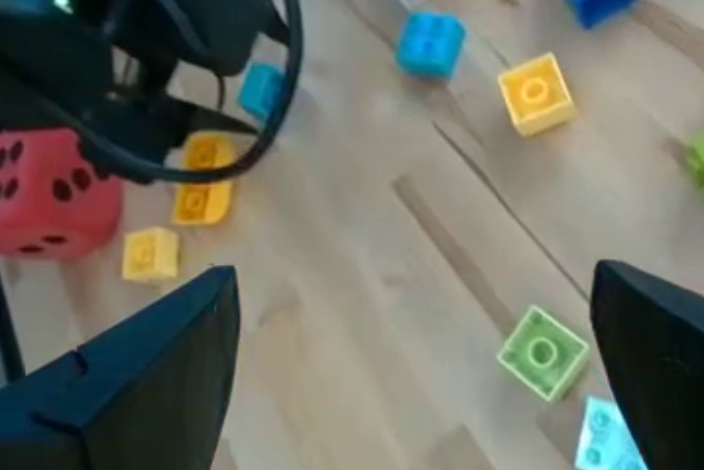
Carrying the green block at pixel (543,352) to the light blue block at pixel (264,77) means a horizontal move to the left in the frame.
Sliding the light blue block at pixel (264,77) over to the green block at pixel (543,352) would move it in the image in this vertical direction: down.
